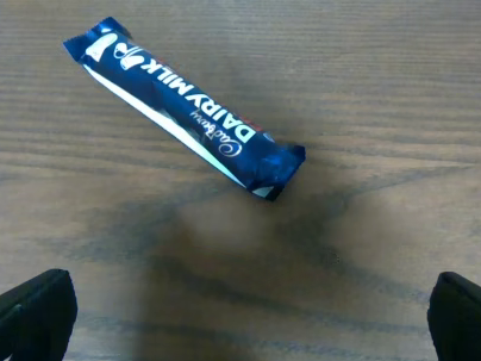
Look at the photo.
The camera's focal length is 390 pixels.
With respect to the gripper tips, the lateral displacement of the blue chocolate bar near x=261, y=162 is 0.007 meters to the right.
The camera is separated from the blue chocolate bar by 0.191 meters.
